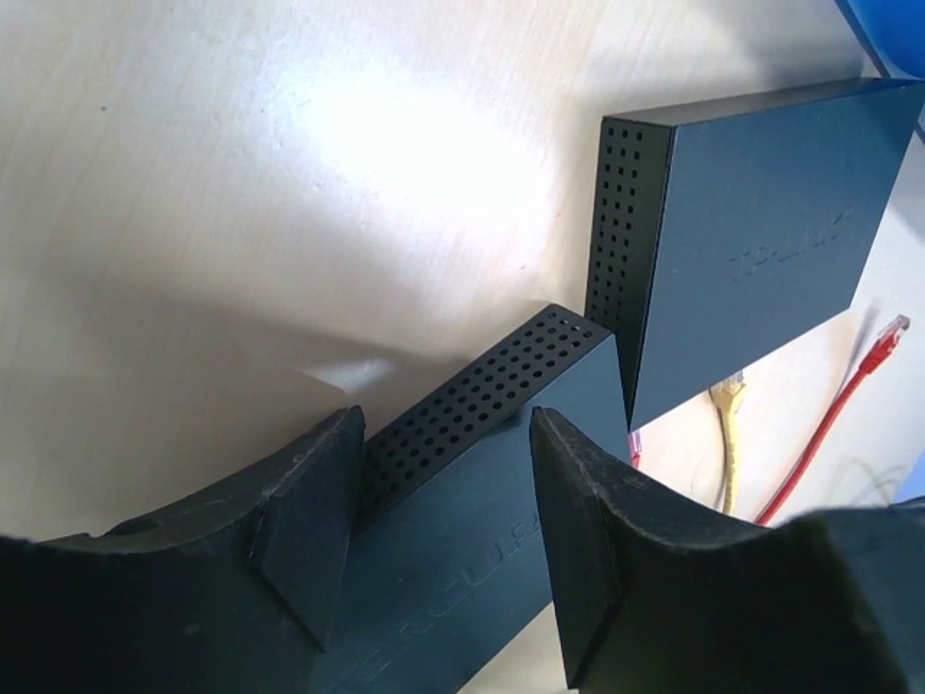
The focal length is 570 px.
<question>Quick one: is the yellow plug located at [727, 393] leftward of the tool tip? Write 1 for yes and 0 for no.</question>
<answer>0</answer>
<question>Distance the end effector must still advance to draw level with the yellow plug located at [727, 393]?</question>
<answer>7.7 cm</answer>
